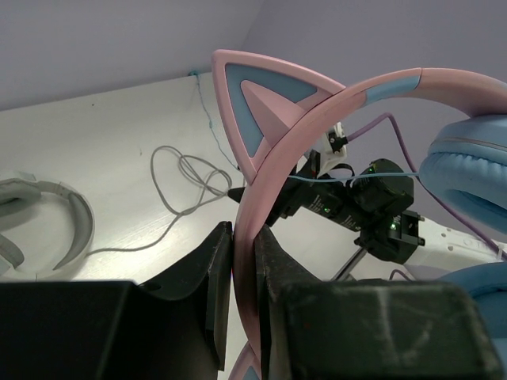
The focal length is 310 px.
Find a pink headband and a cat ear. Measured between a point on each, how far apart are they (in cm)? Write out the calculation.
Pink headband: at (291, 126), depth ≈ 12.0 cm
Cat ear: at (264, 93), depth ≈ 11.8 cm
Gap in the image plane ≈ 1.6 cm
Depth gap = 12.0 − 11.8 = 0.2 cm
Total distance = √(gap in the image plane² + depth gap²) = √(1.6² + 0.2²) = 1.6 cm
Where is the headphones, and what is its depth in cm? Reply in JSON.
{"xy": [21, 189], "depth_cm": 48.4}
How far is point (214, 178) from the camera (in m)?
0.768
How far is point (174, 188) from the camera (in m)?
0.704
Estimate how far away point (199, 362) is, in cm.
7.2
